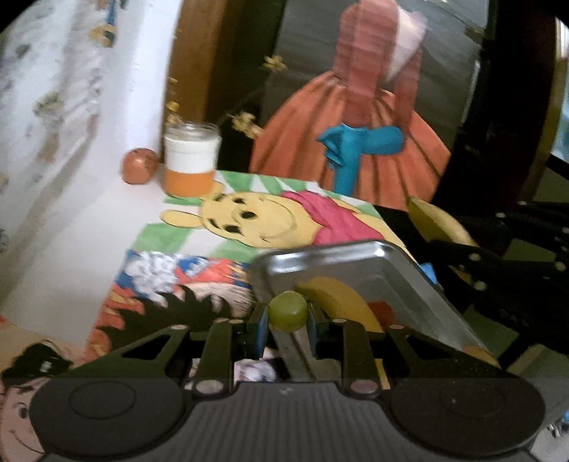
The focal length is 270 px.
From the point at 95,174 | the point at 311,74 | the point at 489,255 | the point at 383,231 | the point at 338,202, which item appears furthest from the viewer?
the point at 311,74

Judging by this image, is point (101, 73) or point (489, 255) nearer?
point (489, 255)

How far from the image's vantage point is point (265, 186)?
0.438m

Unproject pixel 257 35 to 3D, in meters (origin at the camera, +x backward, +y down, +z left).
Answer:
(-0.472, -0.493, 0.068)

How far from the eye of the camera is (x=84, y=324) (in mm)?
162

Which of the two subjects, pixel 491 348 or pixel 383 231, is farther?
pixel 491 348

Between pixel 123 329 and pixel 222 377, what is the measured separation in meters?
0.156

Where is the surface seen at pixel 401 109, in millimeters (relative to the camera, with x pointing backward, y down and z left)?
(-597, -368, -311)

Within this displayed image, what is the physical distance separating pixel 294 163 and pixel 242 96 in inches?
8.85

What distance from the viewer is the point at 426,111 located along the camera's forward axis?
59.9 centimetres

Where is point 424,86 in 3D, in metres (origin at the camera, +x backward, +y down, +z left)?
(-0.555, -0.439, -0.381)

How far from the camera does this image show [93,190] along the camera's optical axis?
12.20 inches

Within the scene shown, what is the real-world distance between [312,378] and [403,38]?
760 mm

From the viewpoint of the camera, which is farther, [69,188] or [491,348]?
[491,348]

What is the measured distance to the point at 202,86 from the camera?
36.4 cm

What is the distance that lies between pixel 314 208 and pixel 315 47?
1.387ft

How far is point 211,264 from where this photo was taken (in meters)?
0.258

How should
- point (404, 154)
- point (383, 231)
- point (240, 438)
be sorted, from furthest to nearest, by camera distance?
point (404, 154) > point (383, 231) > point (240, 438)

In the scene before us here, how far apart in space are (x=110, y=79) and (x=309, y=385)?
0.440m

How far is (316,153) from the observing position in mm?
659

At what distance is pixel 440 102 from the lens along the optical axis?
22.88 inches

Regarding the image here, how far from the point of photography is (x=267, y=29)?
46.5 cm

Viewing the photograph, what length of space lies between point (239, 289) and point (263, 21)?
1.978 feet
